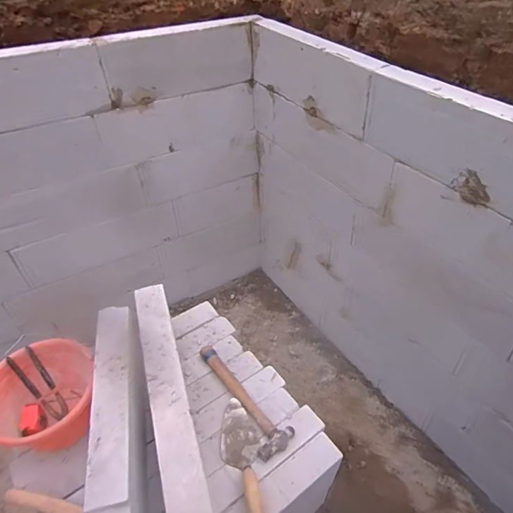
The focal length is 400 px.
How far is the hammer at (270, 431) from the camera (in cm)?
101.5
